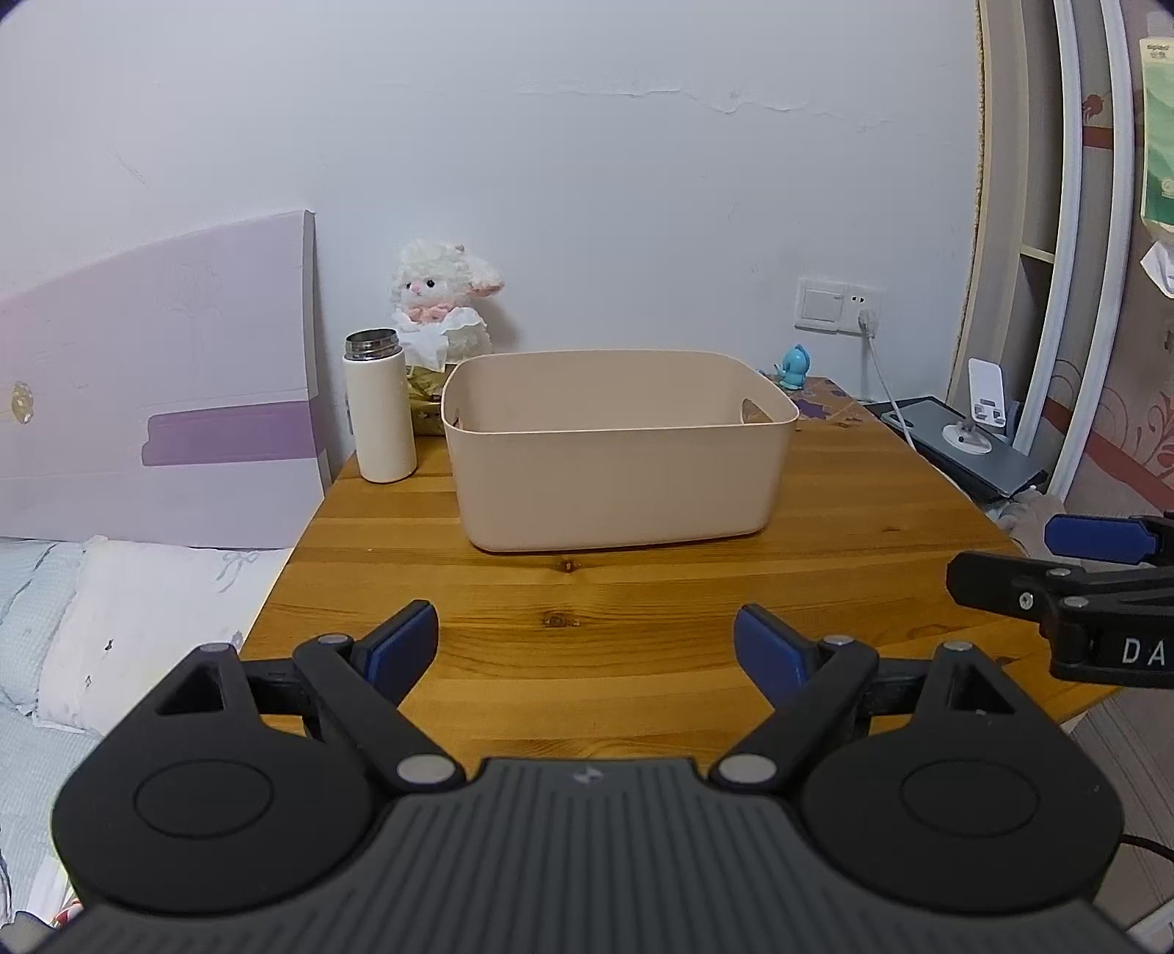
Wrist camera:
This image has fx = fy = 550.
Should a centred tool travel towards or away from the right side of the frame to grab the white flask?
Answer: away from
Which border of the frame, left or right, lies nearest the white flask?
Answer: left
